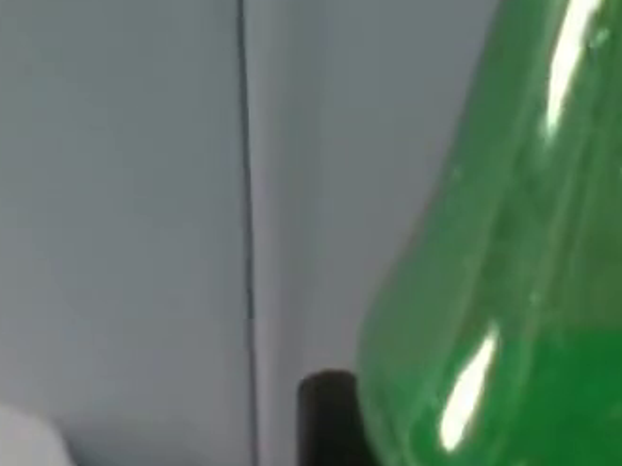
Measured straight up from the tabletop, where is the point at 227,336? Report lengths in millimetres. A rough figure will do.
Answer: 122 millimeters
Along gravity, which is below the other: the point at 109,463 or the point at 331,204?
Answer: The point at 109,463
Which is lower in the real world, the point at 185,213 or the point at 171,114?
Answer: The point at 185,213
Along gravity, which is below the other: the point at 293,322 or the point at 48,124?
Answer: The point at 293,322
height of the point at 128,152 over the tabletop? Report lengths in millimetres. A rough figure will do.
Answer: 214 millimeters
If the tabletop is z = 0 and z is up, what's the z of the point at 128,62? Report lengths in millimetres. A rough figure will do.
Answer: 261 millimeters
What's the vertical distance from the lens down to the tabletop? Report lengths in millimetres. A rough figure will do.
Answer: 468 millimeters
